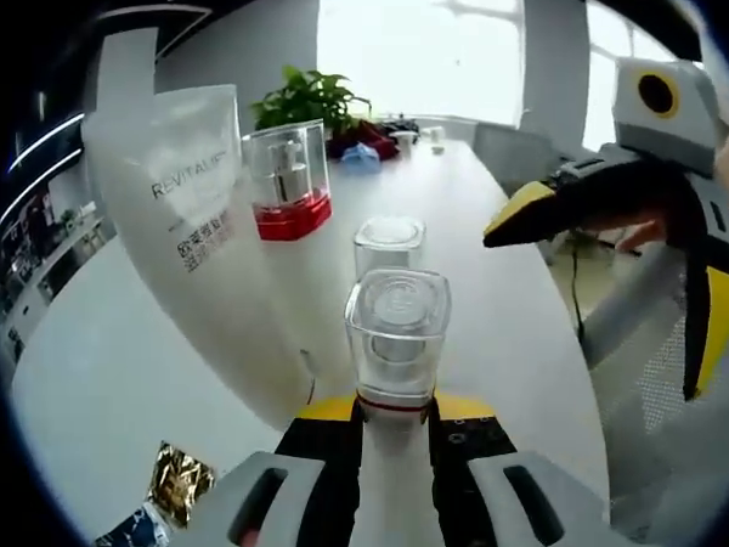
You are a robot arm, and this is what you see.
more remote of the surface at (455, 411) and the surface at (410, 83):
The surface at (410, 83)
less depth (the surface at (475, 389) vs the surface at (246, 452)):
The surface at (246, 452)
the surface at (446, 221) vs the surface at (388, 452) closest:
The surface at (388, 452)
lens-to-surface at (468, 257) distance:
31 cm
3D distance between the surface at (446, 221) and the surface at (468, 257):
10 cm
